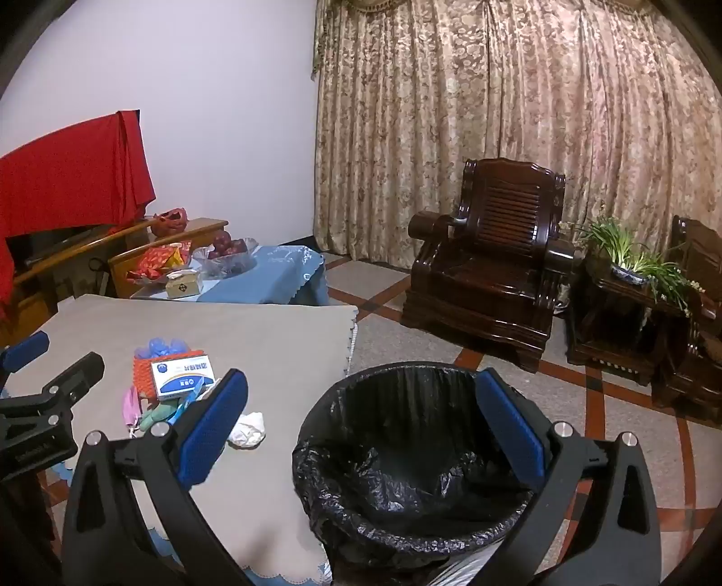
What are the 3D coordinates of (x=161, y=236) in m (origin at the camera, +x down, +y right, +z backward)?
(-0.354, -1.213, -1.321)

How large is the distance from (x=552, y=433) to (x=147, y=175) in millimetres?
1810

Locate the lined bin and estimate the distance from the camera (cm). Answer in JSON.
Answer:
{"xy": [406, 455], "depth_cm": 42.2}

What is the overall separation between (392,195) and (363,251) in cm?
60.4

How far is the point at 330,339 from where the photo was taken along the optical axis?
0.591m

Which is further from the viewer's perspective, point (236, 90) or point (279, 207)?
point (279, 207)

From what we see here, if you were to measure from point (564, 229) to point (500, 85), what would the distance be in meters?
1.068

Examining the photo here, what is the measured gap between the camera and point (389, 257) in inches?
96.21

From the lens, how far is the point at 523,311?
1106mm

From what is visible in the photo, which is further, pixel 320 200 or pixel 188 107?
pixel 320 200

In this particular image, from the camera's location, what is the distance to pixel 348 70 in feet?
6.379

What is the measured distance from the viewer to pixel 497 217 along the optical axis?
1.572 meters

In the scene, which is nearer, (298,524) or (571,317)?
(298,524)

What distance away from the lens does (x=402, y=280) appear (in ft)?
7.059

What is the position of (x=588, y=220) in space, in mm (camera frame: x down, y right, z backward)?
(-472, 1426, -1256)

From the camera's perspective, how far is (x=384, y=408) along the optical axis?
1.455 ft

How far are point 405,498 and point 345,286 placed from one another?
1760 mm

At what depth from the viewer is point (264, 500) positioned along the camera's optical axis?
0.843ft
